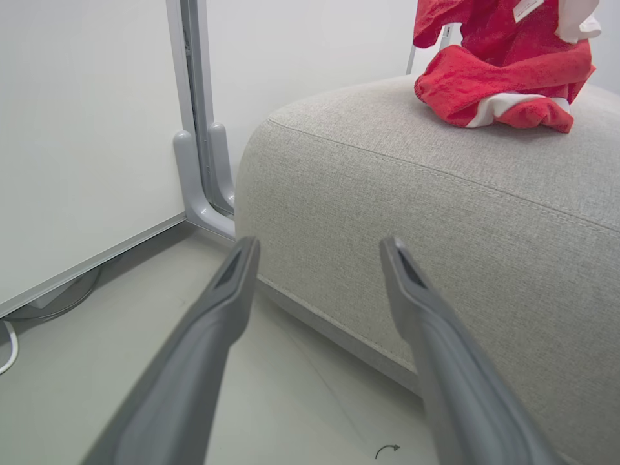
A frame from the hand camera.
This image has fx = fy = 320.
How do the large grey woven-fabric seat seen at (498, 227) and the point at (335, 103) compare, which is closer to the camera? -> the large grey woven-fabric seat seen at (498, 227)
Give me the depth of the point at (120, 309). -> approx. 56.2 centimeters
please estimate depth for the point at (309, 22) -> approx. 73.8 centimeters
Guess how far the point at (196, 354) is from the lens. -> approx. 6.9 centimeters
